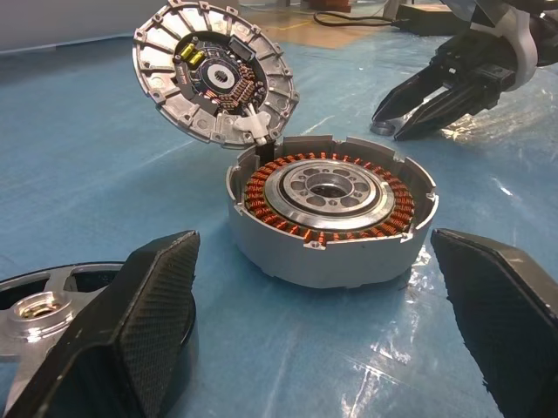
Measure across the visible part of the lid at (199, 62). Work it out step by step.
Real size ≈ 8.8 cm
Opposite edges: (146, 22), (283, 127)
Apparent size = √((283 - 146)² + (127 - 22)²) = 173 px
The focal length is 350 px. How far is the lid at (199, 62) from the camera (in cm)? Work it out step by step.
Depth = focal length × real size / apparent size = 350 × 8.8 / 173 = 17.8 cm
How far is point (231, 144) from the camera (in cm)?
17.5
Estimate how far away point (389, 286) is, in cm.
15.7
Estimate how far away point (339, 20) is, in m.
0.793
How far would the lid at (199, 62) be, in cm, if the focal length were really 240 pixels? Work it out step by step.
Depth = focal length × real size / apparent size = 240 × 8.8 / 173 = 12.2 cm
